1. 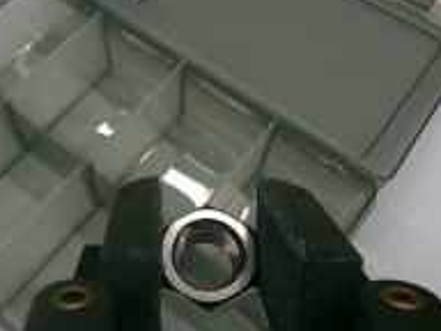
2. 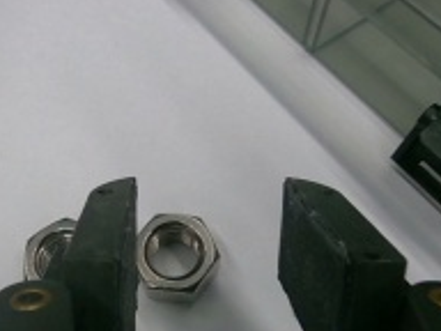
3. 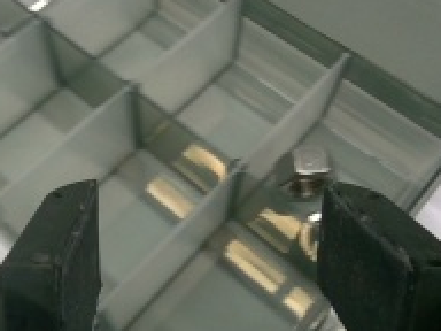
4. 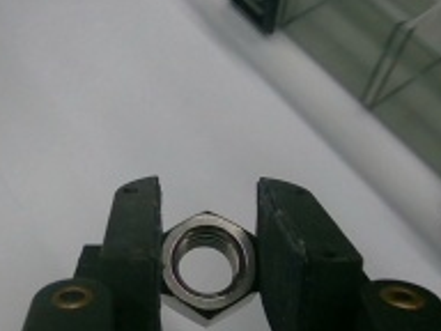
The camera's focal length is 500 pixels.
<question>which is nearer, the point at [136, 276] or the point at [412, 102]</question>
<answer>point at [136, 276]</answer>
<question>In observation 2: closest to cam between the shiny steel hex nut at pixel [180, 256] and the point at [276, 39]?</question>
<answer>shiny steel hex nut at pixel [180, 256]</answer>
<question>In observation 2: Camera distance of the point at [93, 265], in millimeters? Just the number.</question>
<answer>68</answer>
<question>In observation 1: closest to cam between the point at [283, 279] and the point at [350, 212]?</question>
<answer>point at [283, 279]</answer>
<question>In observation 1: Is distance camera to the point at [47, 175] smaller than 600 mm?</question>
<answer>Yes.</answer>
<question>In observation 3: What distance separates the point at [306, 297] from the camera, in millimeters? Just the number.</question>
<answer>184</answer>
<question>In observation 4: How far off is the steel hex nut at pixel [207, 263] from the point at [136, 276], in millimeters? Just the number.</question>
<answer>89</answer>
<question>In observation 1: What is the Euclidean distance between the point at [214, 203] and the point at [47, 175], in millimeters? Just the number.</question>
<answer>88</answer>
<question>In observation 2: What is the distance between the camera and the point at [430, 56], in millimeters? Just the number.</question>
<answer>128</answer>
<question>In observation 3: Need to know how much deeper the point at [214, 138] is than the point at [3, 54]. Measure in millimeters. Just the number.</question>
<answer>34</answer>
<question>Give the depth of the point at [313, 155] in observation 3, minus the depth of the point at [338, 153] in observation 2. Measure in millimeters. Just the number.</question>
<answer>45</answer>
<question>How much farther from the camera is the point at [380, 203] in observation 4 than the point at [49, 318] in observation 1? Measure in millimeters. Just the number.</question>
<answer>109</answer>
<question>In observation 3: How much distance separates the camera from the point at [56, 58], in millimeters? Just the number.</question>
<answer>203</answer>
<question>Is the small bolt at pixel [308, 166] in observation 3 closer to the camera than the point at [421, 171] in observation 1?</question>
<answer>Yes.</answer>
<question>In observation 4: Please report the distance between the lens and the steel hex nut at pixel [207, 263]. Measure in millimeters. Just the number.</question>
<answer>159</answer>
